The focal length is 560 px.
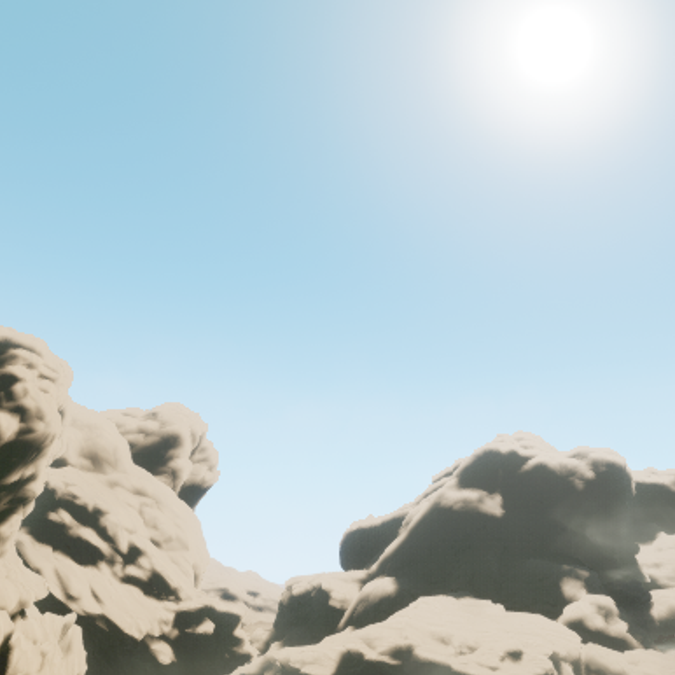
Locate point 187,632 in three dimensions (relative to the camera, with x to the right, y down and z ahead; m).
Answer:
(-14.69, 29.92, 55.74)

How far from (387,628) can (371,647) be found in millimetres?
3615

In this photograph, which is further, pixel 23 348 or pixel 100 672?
pixel 100 672

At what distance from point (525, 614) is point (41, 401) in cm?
6592

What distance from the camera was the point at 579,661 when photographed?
2519 inches

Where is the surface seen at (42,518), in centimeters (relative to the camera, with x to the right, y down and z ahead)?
(-2994, 1909, 5959)

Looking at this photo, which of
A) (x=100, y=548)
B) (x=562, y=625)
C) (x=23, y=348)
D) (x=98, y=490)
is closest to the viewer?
(x=23, y=348)

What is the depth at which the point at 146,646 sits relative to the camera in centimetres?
5234

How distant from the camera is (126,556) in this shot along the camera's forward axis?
60246 mm

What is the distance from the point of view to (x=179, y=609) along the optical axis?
5697 cm

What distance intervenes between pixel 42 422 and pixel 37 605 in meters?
21.8

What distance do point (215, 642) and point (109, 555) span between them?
14239mm

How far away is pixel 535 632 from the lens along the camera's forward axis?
2563 inches

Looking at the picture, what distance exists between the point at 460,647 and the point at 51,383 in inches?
2045

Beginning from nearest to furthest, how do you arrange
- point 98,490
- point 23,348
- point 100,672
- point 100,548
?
point 23,348
point 100,672
point 100,548
point 98,490

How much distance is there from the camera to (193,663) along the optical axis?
181 ft

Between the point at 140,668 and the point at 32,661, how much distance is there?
79.7ft

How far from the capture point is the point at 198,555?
69905 millimetres

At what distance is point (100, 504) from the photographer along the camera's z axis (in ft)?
204

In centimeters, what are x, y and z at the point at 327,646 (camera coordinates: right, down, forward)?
(-90, 3949, 6855)

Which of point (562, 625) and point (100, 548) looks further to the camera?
point (562, 625)

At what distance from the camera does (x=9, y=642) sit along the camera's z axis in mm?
34008
